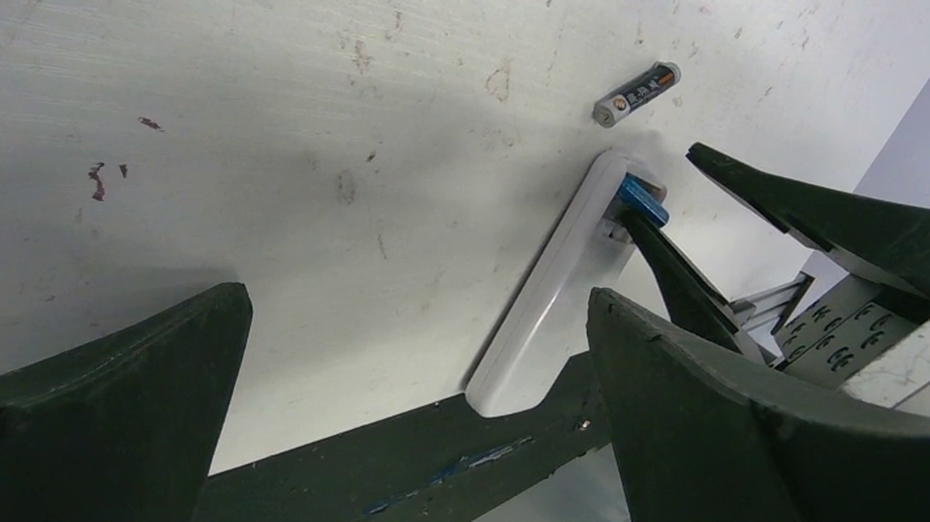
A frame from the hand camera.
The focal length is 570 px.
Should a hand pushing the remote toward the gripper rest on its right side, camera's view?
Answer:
Yes.
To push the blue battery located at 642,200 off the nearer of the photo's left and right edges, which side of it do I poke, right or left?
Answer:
Left.
